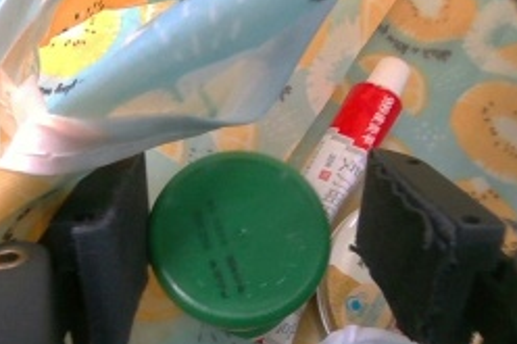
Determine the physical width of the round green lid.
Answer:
1.5 inches
